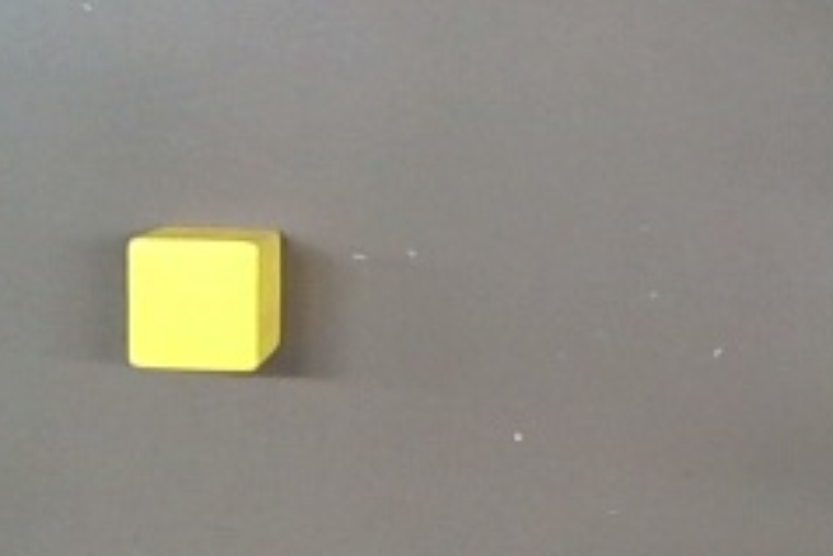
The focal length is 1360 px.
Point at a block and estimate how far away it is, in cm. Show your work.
Location: (201, 295)
Opposite edges: (127, 300), (285, 300)
Span in pixels = 285 - 127 = 158 px
True span ≈ 5.9 cm
Depth = focal length * true span / span in pixels = 1360 * 5.9 / 158 = 50.8 cm
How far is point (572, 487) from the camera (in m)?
0.561
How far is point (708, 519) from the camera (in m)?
0.561
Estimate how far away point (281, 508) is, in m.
0.567
